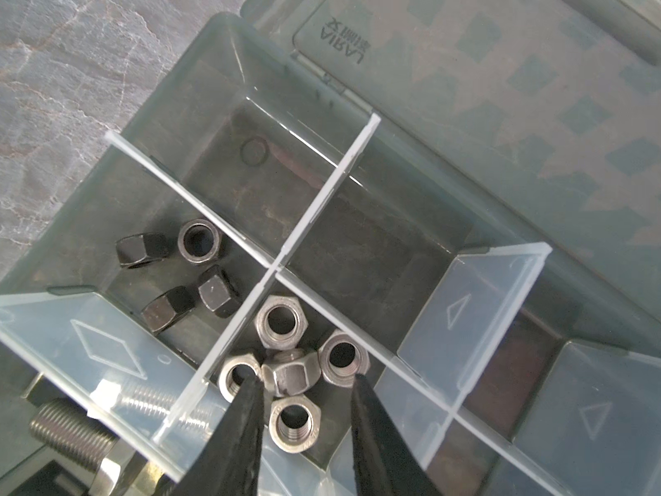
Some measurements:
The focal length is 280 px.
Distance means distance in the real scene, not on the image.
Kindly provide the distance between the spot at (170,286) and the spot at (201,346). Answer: ~3 cm
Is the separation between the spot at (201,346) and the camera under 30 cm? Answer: Yes
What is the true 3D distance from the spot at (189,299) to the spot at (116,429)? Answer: ~6 cm
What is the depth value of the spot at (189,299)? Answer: ~13 cm
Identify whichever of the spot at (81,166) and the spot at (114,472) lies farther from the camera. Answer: The spot at (81,166)
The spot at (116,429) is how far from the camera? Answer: ~8 cm
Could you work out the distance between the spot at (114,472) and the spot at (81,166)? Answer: ~14 cm
